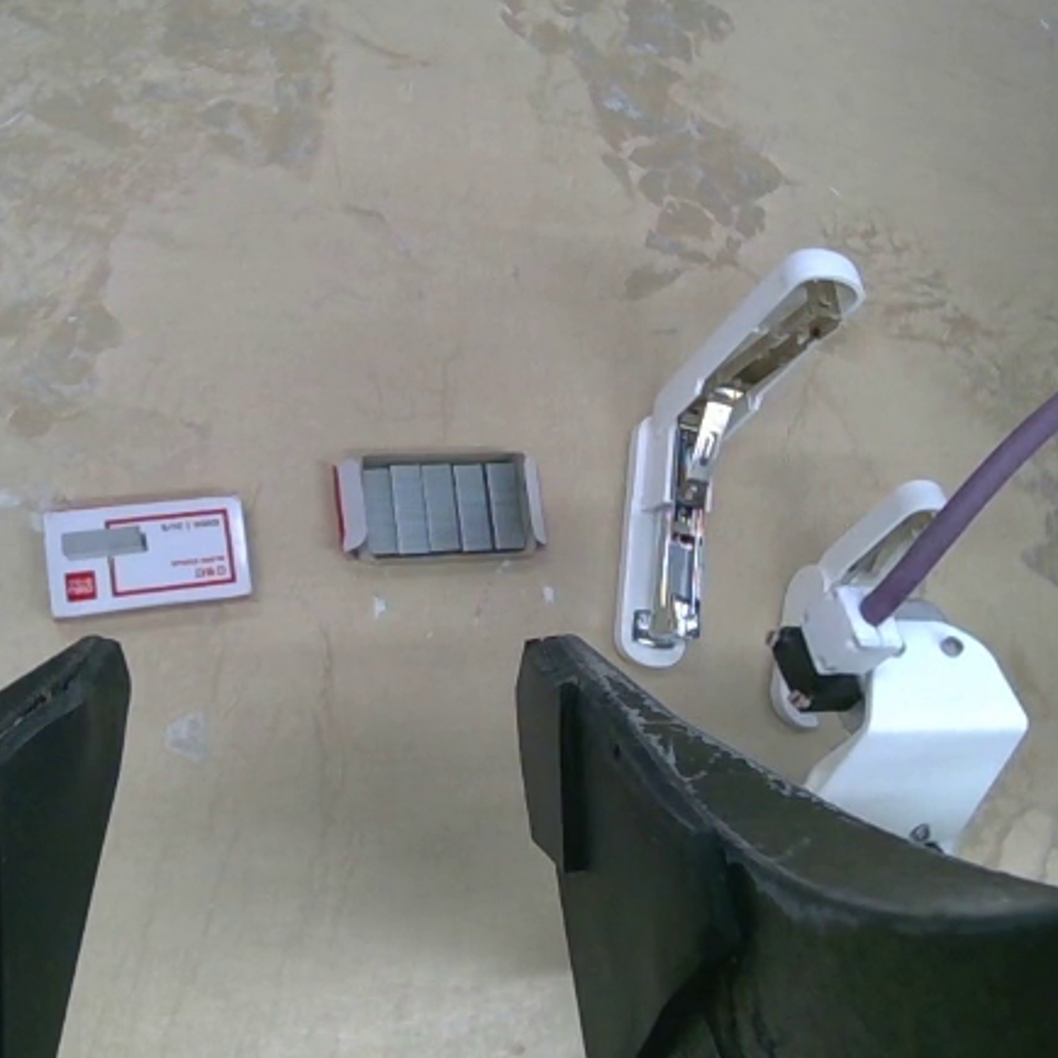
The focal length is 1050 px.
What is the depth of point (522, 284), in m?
0.451
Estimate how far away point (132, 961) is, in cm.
34.9
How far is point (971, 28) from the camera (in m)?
0.573
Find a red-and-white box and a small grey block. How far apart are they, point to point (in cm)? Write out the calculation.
Red-and-white box: at (149, 552), depth ≈ 36.5 cm
Small grey block: at (471, 498), depth ≈ 41.4 cm
Offset in the image plane ≈ 11.7 cm
Depth offset = 41.4 − 36.5 = 4.9 cm
Distance = √(offset in the image plane² + depth offset²) = √(11.7² + 4.9²) = 12.7 cm
